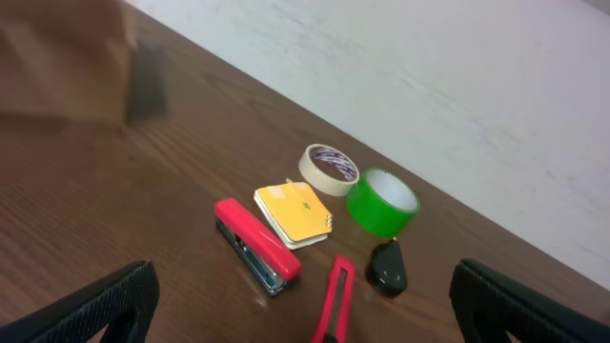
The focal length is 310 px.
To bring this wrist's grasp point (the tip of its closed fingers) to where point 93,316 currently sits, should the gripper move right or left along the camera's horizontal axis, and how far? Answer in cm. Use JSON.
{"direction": "left", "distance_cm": 4.7}

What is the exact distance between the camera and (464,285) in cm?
8.6

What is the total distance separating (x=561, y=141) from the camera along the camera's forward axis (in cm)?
50.9

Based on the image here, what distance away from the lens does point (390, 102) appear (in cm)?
57.4

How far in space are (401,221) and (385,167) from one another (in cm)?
20.3

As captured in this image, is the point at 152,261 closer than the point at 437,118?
Yes

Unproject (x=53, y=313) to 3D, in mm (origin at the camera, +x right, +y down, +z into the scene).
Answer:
(-53, 31, 65)

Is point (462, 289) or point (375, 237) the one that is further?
point (375, 237)

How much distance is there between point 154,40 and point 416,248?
0.576 metres

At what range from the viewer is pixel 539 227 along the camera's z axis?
1.910 ft

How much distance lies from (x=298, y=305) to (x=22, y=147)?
292mm

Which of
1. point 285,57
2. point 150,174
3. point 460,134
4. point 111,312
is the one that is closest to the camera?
point 111,312

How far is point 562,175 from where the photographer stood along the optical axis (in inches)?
20.92

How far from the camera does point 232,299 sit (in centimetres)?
25.7

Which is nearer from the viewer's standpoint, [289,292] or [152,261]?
[152,261]

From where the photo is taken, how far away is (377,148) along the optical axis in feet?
2.038

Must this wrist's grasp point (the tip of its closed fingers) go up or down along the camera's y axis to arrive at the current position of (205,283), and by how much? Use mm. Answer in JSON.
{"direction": "down", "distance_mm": 60}

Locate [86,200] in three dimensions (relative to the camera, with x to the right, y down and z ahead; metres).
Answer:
(-0.189, 0.027, 0.269)

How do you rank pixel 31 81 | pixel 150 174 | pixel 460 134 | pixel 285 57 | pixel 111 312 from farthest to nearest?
pixel 285 57 > pixel 460 134 > pixel 31 81 > pixel 150 174 > pixel 111 312

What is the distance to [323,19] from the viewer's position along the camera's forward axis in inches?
21.62

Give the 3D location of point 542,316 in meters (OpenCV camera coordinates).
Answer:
(0.048, 0.029, 0.061)

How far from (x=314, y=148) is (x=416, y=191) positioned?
22.3 centimetres

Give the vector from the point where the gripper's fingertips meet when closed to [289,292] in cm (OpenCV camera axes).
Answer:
(-1.2, 7.8, 19.2)

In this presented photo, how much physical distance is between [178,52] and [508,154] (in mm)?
628

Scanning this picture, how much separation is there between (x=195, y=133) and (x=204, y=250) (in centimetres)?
18.3

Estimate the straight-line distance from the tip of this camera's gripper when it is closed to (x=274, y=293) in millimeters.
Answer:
193

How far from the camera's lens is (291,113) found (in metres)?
0.583
